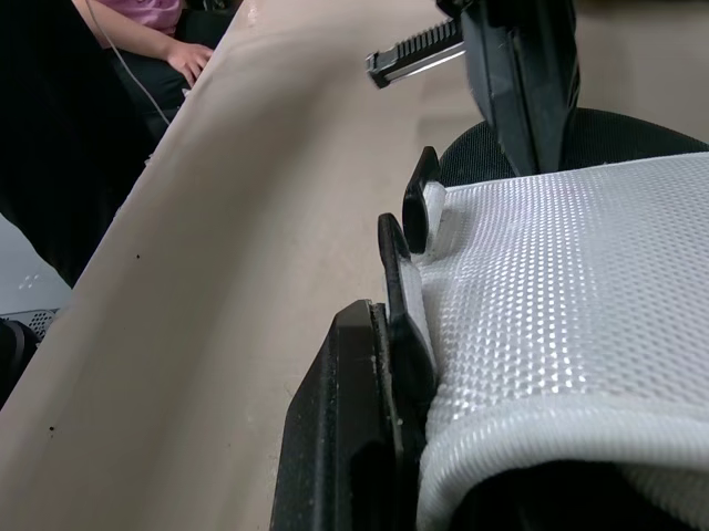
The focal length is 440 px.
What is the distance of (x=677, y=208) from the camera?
8.1cm

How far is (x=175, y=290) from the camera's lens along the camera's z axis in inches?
6.65

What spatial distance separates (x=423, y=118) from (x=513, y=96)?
9.4cm

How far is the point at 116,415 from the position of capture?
0.136m

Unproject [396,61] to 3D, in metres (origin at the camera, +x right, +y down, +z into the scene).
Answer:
(0.015, -0.077, 0.159)

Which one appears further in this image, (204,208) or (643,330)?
(204,208)

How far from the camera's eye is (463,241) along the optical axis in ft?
0.313

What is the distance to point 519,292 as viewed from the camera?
0.074 m

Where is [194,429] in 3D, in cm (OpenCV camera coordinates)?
(-4.7, 4.8, 12.8)

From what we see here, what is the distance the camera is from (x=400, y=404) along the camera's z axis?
0.061 meters

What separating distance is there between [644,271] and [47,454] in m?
0.166

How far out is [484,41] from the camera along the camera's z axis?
11.6 cm

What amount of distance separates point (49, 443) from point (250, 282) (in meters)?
0.081

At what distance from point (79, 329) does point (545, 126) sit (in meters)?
0.177

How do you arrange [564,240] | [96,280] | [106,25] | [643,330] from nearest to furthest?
[643,330] → [564,240] → [96,280] → [106,25]

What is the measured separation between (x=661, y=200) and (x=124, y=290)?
7.14 inches

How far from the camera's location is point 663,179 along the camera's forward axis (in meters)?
0.089

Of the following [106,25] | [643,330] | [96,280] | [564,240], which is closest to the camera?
[643,330]

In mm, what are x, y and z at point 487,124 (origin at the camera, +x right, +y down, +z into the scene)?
(37, -40, 120)

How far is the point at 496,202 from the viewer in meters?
0.104

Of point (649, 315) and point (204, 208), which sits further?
point (204, 208)

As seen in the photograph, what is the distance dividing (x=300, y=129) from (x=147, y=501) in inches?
6.91
